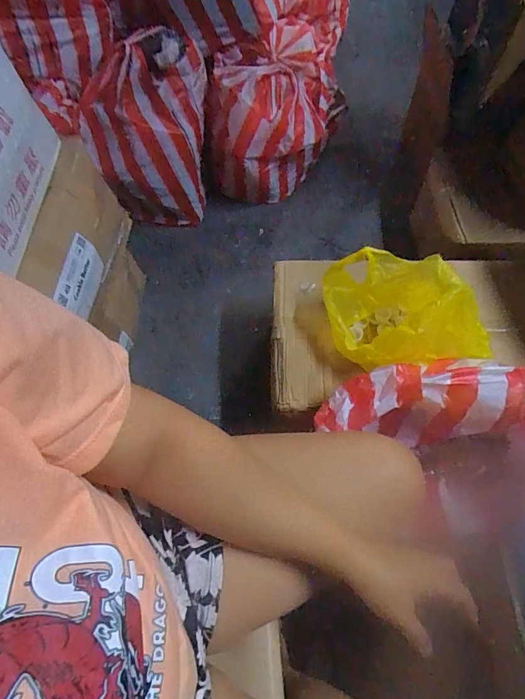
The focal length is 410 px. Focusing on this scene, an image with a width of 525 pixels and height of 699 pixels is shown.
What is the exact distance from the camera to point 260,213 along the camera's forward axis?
1.313 meters

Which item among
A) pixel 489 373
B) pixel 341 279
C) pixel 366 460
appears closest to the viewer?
pixel 366 460

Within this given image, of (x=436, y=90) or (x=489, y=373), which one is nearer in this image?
(x=489, y=373)

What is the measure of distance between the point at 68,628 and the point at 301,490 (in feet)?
0.758

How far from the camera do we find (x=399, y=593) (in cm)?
36.9

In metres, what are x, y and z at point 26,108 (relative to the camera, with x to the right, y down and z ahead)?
(-0.415, -0.423, 0.723)

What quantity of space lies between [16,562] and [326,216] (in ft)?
4.279

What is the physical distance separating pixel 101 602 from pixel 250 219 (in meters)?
1.213

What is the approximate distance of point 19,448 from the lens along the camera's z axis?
207 millimetres

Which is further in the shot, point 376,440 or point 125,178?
point 125,178

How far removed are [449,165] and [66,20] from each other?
110.1cm

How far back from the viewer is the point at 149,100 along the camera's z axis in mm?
1051

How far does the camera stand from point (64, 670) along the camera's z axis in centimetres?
20.1

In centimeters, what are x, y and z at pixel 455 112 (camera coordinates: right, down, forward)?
(52.0, -64.1, 111.1)

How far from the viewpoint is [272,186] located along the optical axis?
1.241 m

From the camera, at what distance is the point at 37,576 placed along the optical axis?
0.217m

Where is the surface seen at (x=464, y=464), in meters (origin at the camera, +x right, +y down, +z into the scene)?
(0.415, 0.237, 0.847)

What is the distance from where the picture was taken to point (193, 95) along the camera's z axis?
1054 mm

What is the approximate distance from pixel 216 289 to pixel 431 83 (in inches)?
33.14

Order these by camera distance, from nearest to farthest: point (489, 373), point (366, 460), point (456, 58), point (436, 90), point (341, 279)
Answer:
point (366, 460), point (489, 373), point (341, 279), point (456, 58), point (436, 90)

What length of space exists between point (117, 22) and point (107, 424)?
1.488 metres

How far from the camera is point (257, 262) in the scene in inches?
50.24

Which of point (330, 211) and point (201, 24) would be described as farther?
point (330, 211)
